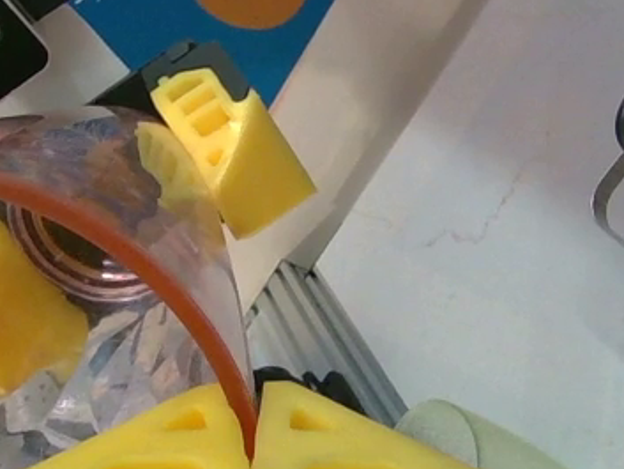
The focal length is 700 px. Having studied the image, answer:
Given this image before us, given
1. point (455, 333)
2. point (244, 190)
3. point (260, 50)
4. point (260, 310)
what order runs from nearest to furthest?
1. point (244, 190)
2. point (455, 333)
3. point (260, 50)
4. point (260, 310)

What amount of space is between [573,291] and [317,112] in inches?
15.44

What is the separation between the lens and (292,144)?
83.8 centimetres

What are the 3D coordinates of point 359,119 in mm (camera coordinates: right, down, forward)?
(57, -142, 854)

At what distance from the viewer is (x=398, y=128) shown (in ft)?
2.75

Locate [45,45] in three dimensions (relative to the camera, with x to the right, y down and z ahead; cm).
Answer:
(-8.5, -6.0, 20.9)

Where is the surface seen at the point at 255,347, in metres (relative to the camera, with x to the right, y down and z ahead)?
(-0.072, 0.139, 0.877)

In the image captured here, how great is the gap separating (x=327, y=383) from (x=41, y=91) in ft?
1.78

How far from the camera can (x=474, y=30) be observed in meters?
0.76

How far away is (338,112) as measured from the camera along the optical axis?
2.755 ft

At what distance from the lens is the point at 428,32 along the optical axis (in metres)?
0.83

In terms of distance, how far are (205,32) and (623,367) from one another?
0.51m

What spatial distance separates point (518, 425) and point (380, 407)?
151 mm

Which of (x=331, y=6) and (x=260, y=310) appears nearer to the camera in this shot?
(x=331, y=6)

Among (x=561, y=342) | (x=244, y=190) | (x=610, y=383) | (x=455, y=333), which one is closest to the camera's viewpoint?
(x=244, y=190)

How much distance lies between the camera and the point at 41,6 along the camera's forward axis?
0.673ft

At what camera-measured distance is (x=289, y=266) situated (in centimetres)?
90.0

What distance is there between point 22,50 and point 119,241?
0.531ft

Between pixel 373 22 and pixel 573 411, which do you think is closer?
pixel 573 411

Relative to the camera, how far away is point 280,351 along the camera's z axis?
0.83 m

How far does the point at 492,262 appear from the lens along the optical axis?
0.62 metres

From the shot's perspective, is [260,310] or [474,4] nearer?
[474,4]

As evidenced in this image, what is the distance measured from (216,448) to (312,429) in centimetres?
1.3
